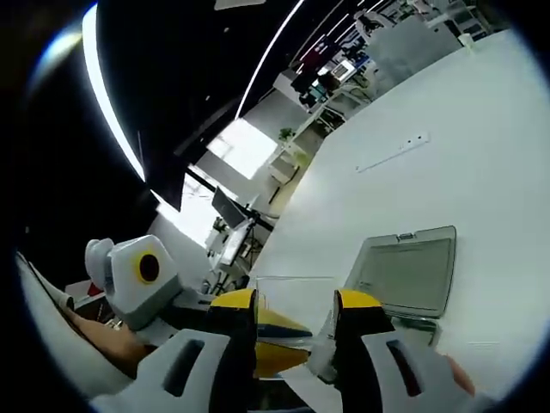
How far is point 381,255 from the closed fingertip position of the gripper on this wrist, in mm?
190

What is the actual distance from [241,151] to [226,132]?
0.78 metres

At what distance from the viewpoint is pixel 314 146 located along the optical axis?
4.00 meters

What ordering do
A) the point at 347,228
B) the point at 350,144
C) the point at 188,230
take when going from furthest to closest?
the point at 188,230, the point at 350,144, the point at 347,228

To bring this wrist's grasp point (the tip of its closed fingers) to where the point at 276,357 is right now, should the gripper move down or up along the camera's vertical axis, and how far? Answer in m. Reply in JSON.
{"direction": "down", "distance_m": 0.040}

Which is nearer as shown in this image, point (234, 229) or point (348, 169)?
point (348, 169)

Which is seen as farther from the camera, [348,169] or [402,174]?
[348,169]

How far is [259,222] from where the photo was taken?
1120mm

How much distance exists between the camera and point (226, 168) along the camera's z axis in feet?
15.06

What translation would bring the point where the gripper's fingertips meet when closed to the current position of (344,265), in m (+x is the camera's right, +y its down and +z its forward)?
(0.101, 0.059, 0.218)

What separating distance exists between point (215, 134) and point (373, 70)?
13.912 feet

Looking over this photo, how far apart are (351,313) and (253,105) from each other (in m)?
6.07

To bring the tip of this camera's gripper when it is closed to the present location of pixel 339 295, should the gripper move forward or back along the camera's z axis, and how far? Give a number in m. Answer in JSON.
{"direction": "back", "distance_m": 0.032}

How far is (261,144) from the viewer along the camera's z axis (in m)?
5.00

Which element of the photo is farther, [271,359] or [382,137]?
[382,137]

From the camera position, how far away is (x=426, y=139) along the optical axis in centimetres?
31.7

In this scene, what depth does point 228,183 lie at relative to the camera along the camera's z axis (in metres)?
4.55

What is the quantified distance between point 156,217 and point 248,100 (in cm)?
408.8

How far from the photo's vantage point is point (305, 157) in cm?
397.2

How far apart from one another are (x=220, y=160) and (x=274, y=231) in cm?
434.4

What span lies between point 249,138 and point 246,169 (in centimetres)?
97.9

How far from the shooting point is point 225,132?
4.70 meters

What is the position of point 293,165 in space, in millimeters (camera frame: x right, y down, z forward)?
(121, -1169, 4765)

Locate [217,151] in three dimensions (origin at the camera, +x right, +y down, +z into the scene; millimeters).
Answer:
(-1963, -1586, 4563)

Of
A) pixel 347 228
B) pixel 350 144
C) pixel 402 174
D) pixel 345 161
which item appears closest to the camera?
pixel 402 174

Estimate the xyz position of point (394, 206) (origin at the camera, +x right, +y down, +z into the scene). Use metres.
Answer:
(0.209, -0.005, 0.318)

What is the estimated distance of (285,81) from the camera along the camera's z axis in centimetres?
458.9
